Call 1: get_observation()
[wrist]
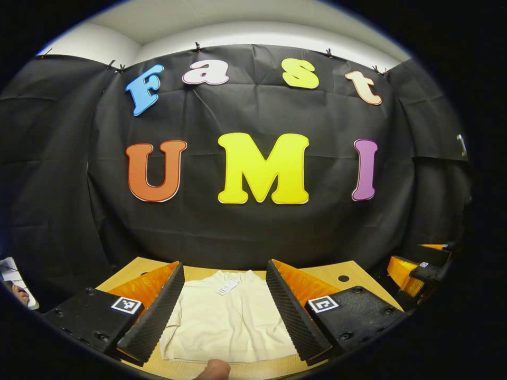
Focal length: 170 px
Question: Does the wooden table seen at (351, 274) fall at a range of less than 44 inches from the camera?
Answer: Yes

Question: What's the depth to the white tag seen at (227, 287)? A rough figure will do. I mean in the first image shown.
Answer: The camera is 21 inches from the white tag seen at (227, 287).

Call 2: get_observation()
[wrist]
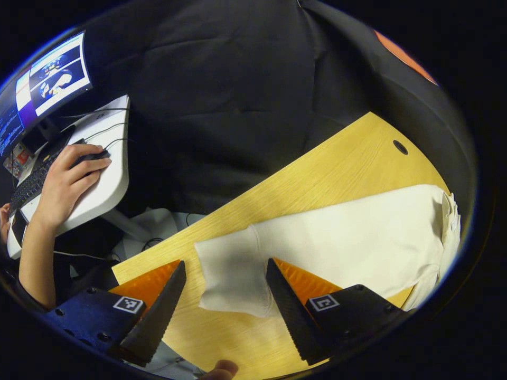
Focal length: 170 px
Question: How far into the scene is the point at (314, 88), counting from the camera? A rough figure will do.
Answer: 21 inches, roughly.

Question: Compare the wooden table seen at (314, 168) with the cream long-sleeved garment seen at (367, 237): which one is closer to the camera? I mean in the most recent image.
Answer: It looks like the cream long-sleeved garment is nearer.

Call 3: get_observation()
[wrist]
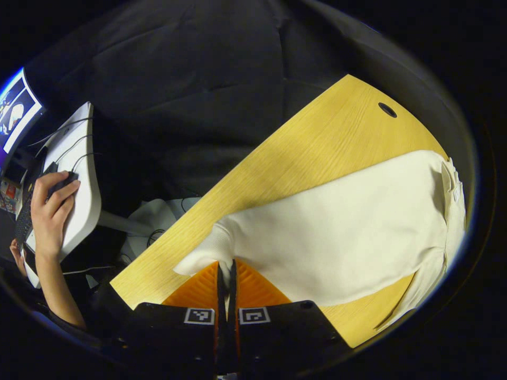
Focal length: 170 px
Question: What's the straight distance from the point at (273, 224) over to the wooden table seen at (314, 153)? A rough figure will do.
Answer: About 5 inches, straight-line.

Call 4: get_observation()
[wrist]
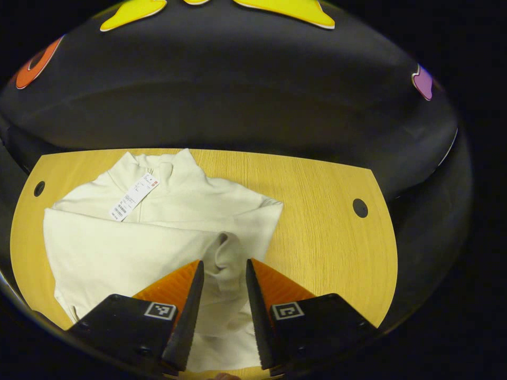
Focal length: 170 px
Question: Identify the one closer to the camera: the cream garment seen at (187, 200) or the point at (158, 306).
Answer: Pretty sure it's the point at (158, 306).

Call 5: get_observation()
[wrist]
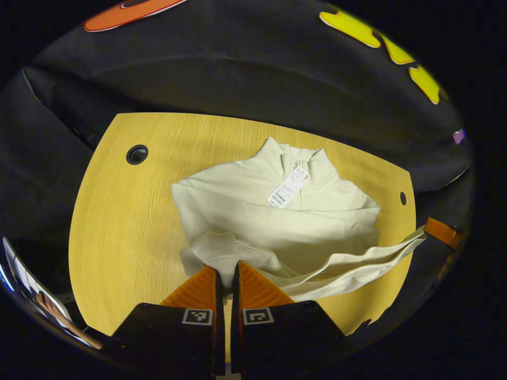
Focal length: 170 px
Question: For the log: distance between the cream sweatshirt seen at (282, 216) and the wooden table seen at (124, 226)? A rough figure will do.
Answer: It's about 12 inches.

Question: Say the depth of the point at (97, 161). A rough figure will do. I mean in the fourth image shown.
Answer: The point at (97, 161) sits about 12 inches away.

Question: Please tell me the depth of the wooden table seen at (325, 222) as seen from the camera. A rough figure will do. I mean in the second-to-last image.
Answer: The depth is 13 inches.

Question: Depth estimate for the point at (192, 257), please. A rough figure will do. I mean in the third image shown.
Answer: About 5 inches.

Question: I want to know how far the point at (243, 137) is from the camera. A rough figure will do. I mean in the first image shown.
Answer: It's about 23 inches away.

